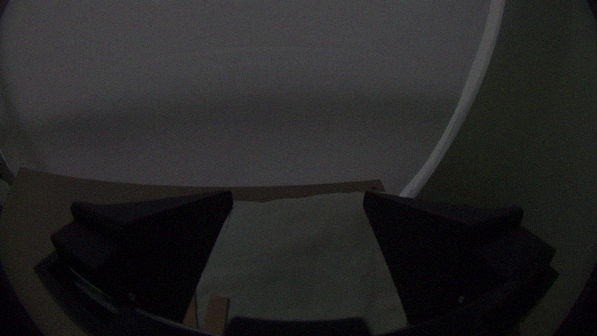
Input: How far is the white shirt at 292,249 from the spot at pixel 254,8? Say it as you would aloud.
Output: Thirty-two centimetres.
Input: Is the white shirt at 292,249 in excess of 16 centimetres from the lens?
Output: Yes.
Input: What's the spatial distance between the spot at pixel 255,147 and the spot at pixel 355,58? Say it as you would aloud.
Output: Twenty-five centimetres.
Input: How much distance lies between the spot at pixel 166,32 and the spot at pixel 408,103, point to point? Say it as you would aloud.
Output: Forty-seven centimetres.
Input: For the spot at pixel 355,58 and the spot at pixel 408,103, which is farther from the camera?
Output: The spot at pixel 408,103.
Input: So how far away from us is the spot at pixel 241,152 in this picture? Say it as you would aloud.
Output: Forty-one centimetres.
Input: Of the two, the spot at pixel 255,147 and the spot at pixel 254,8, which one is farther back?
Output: The spot at pixel 255,147.
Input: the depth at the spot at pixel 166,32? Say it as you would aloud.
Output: Twenty-four centimetres.
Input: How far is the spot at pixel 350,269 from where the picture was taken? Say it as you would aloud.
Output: Twenty-one centimetres.
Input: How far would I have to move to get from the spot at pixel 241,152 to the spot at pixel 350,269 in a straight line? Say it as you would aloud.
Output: Twenty-nine centimetres.
